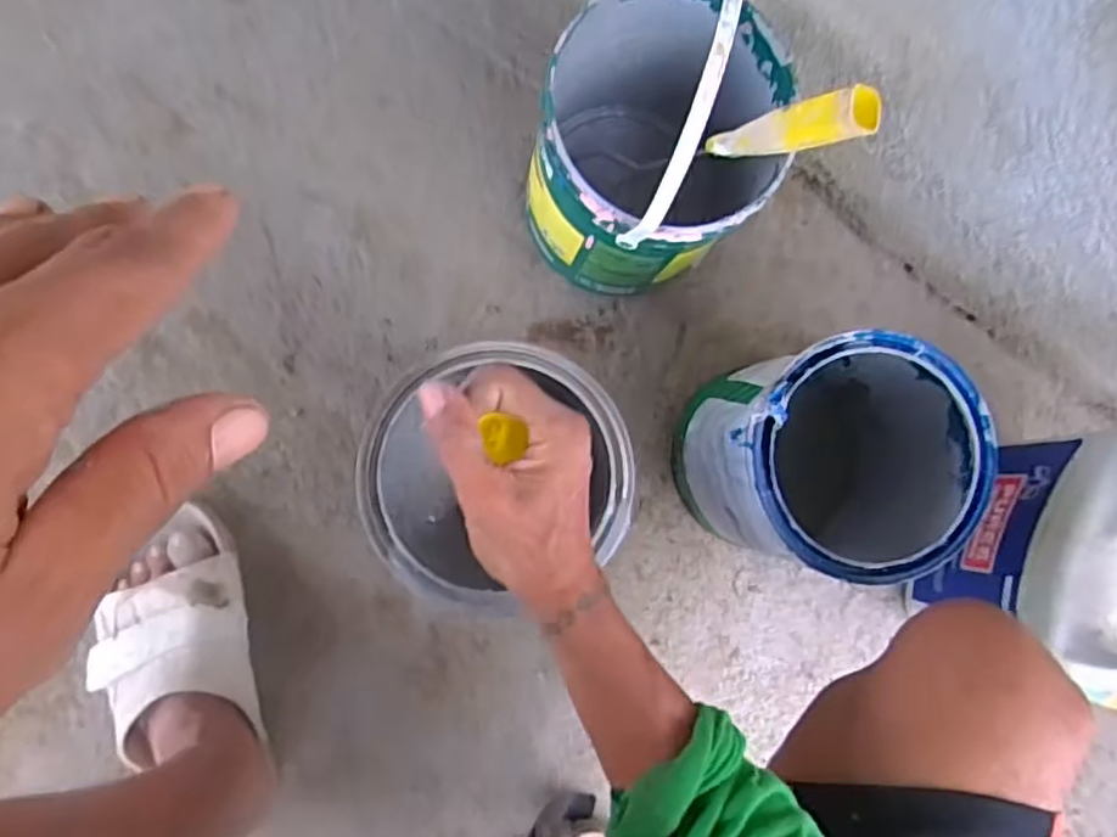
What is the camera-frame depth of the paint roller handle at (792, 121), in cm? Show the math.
Edge pixels: (703, 147), (882, 105)
True size across the view ≈ 11.7 cm
Apparent size = sqrt((882 - 703)^2 + (147 - 105)^2) = 184 px
Focal length ≈ 790 px
Depth = focal length * true size / apparent size = 790 * 11.7 / 184 = 50.2 cm
